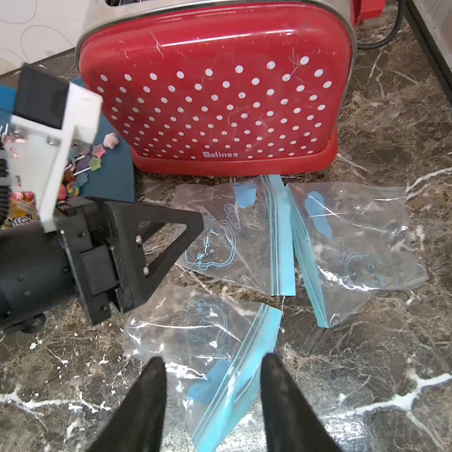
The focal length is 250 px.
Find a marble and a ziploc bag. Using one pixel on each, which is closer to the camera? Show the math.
Marble: at (446, 369), depth ≈ 25.6 cm
Ziploc bag: at (350, 220), depth ≈ 31.0 cm
Compare the depths: 25.6 < 31.0
Closer: marble
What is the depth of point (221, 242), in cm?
33.5
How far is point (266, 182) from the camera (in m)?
0.34
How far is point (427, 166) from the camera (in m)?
0.31
